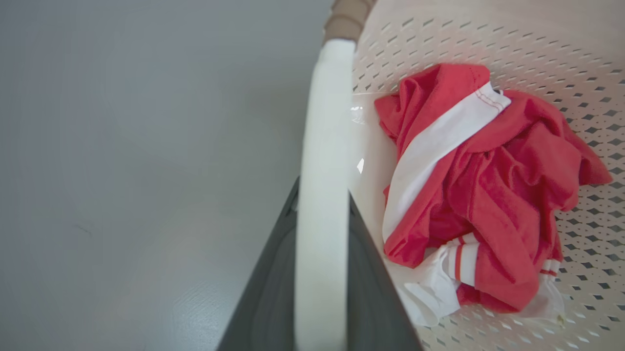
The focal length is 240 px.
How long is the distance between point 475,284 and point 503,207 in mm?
53

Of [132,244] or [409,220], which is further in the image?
[132,244]

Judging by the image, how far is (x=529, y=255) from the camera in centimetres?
14.6

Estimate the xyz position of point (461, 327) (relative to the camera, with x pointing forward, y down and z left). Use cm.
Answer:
(17.5, 12.2, -11.4)

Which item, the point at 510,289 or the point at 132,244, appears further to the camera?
the point at 132,244

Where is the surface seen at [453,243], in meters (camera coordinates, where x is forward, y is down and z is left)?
(0.161, 0.052, -0.098)

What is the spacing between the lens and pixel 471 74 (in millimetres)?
169

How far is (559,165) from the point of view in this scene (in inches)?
5.51

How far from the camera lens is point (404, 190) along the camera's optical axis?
155 mm

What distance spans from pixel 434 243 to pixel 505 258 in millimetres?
44

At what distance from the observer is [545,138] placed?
151mm

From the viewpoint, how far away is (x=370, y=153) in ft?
0.676

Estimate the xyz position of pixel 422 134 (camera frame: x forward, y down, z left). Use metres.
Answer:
(0.162, -0.023, -0.076)

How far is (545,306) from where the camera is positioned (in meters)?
0.173

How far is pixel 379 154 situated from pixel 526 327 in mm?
170

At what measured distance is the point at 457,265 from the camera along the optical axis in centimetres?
15.0

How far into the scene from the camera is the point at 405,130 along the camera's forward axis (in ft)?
0.578

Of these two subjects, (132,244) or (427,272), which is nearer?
(427,272)

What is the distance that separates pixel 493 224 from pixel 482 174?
3.2 centimetres

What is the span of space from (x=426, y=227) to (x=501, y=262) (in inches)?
1.84

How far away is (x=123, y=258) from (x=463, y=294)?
28.3 cm
